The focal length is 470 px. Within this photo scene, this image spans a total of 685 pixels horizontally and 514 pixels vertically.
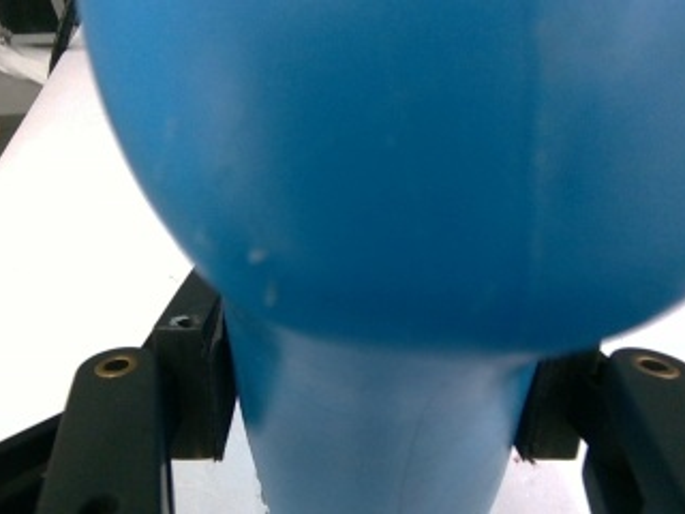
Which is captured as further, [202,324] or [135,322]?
[135,322]

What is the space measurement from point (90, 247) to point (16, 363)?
0.065m

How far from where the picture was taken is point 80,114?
1.011 feet

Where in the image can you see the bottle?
[416,183]

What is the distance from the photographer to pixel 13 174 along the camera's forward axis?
0.261m

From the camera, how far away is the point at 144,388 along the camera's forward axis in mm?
62

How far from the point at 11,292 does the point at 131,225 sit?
61 millimetres

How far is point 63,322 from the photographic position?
0.190 metres

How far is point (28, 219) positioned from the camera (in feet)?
0.769

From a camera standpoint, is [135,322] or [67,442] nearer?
[67,442]

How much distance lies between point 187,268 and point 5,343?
0.079m

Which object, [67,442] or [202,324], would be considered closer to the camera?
[67,442]

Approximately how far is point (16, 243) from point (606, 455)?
25.7 centimetres

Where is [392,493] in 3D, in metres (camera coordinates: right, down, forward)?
(0.008, 0.038, 0.076)

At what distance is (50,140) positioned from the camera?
0.286 m

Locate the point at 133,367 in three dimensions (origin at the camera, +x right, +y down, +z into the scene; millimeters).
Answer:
(-31, 16, 67)

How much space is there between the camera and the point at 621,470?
67 millimetres

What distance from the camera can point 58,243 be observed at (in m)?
0.223
